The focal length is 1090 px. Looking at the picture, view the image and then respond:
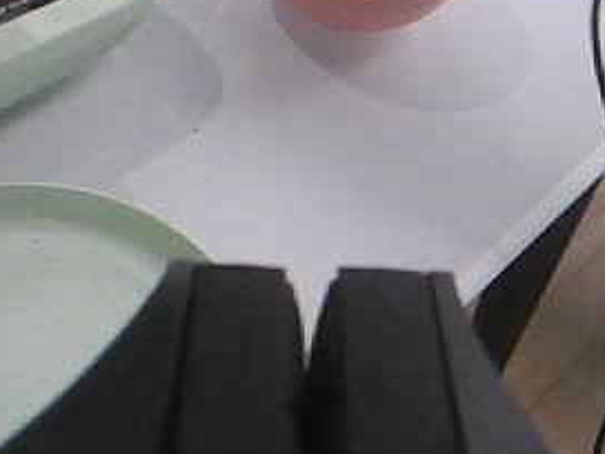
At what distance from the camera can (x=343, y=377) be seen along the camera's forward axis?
0.306 ft

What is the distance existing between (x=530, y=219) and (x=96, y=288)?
8.32 inches

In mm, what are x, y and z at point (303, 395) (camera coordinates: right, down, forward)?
(0, 14, 95)

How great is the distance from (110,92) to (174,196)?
68mm

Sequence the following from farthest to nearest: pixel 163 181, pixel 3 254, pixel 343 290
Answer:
pixel 163 181, pixel 3 254, pixel 343 290

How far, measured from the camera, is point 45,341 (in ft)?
1.406

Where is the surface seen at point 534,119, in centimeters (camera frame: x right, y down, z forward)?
(12.3, -5.7, 57.3)

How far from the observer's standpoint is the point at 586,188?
1.805 feet

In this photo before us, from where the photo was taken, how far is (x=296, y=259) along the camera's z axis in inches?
19.04

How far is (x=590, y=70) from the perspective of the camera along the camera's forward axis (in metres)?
0.608

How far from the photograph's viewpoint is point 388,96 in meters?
0.560

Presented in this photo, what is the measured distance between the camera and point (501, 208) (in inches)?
20.83

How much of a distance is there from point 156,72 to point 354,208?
120 mm

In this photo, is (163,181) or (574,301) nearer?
(163,181)

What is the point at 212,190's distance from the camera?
1.632 ft

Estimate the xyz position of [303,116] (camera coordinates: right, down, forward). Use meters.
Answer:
(0.001, -0.054, 0.538)

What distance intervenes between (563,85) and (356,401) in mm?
532

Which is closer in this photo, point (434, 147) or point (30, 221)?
point (30, 221)

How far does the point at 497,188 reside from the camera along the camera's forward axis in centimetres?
53.7

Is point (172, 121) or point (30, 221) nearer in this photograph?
point (30, 221)

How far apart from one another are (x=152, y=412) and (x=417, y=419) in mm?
21

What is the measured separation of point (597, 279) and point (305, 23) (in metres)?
1.113

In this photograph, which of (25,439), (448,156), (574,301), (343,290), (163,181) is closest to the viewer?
(25,439)
